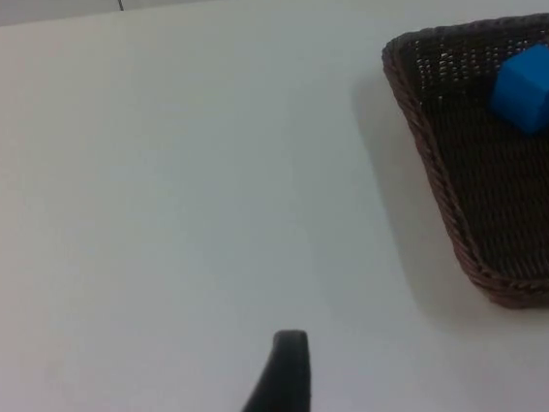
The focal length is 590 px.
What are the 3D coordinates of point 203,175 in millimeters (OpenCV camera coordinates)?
(-65, -28, 543)

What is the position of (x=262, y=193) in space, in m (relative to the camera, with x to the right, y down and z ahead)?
(-0.010, -0.011, 0.525)

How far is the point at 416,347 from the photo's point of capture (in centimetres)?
42.5

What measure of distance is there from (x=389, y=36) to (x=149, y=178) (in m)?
0.317

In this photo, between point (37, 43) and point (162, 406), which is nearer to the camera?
point (162, 406)

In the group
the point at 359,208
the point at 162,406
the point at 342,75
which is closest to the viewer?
the point at 162,406

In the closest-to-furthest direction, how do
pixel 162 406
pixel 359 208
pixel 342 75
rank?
pixel 162 406 → pixel 359 208 → pixel 342 75

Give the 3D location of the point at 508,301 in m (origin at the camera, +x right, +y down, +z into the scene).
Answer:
(0.158, 0.065, 0.405)

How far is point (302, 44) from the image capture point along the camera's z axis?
667 mm

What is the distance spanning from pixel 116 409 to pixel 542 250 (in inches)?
13.10

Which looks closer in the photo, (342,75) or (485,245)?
(485,245)

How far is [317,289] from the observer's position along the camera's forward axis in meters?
0.459

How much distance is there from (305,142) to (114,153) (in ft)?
0.599

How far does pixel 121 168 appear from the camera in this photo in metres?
0.555

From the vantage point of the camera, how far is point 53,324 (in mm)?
453

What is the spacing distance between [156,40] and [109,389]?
0.418 metres

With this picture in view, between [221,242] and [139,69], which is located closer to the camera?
[221,242]

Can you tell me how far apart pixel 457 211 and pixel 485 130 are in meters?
0.155

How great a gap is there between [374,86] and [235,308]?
11.32 inches

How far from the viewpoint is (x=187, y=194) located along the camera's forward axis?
529 mm

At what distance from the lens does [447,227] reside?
0.425 m

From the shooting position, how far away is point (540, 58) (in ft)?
1.689

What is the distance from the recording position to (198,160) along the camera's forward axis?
55.7 centimetres
